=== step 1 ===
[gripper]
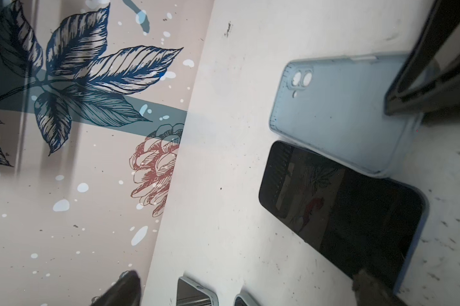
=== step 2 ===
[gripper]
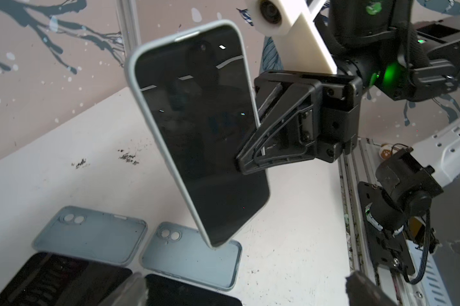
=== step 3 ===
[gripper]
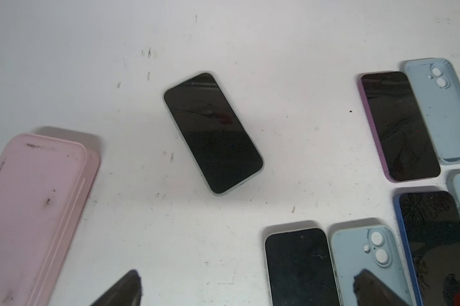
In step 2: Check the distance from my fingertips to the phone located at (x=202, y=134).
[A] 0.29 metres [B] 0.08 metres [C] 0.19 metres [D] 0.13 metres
B
